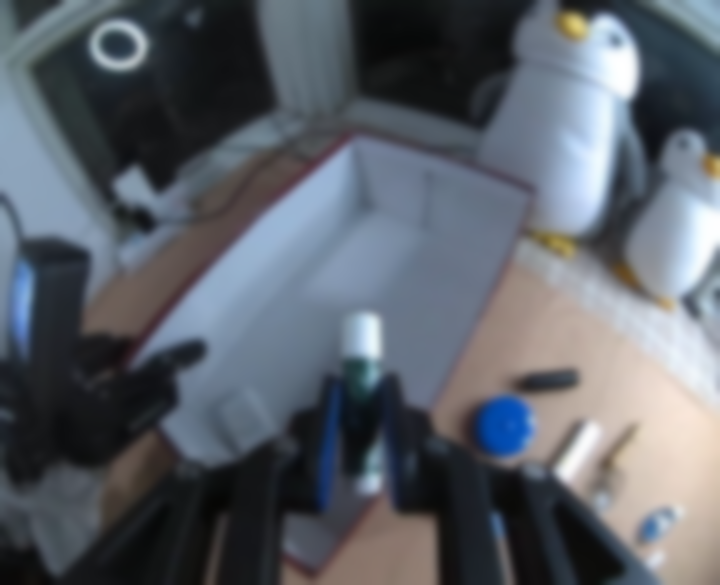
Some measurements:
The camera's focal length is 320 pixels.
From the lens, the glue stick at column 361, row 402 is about 110 mm away.
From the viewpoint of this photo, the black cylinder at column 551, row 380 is 228 mm away.
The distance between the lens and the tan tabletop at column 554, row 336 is 263 mm.
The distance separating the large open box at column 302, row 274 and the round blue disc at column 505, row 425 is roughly 239 mm.
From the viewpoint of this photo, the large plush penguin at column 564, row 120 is 219 mm away.
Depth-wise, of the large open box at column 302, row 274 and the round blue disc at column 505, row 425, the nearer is the round blue disc.
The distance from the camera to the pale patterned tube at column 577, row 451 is 193 mm.
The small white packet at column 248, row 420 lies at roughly 225 mm from the camera.
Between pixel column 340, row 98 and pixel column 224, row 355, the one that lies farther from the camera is pixel column 340, row 98.
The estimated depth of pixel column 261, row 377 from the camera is 269 mm.
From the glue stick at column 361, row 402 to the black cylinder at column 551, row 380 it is 204 mm.
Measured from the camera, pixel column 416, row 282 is 309 mm away.
